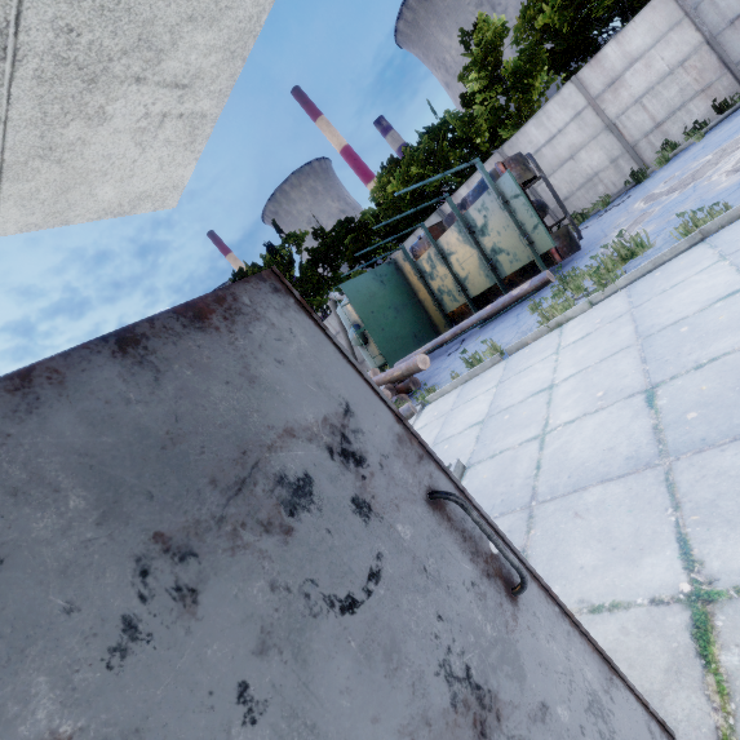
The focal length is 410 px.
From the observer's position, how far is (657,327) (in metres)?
4.27

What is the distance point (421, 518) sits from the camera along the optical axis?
1.24 meters

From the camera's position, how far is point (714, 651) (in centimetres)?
173

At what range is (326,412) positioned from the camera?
1.20 metres

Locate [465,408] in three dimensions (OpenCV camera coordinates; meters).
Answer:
(1.49, 0.59, 6.47)

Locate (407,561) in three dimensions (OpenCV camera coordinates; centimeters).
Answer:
(10, 51, 113)

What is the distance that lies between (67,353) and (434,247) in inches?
481

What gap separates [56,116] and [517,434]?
14.6ft

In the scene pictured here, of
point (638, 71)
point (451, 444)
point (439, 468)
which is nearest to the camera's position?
point (439, 468)

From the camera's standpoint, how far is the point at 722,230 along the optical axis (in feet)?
16.8

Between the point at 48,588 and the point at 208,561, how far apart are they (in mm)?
251

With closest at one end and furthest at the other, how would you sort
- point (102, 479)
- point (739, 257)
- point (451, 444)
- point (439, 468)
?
point (102, 479)
point (439, 468)
point (739, 257)
point (451, 444)

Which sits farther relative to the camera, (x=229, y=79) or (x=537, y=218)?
(x=537, y=218)

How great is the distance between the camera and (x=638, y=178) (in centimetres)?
1198

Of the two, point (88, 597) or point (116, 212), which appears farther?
point (116, 212)

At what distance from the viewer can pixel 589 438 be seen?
3.53 metres

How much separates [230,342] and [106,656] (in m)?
0.69

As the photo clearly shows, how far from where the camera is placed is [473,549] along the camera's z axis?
132 centimetres

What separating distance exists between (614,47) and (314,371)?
52.4 ft

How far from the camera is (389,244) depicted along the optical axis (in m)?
26.8

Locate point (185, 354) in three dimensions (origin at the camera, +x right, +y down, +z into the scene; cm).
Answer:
(-45, -4, 100)

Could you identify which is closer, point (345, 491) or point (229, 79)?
point (345, 491)

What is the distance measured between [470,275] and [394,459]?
11.3 m
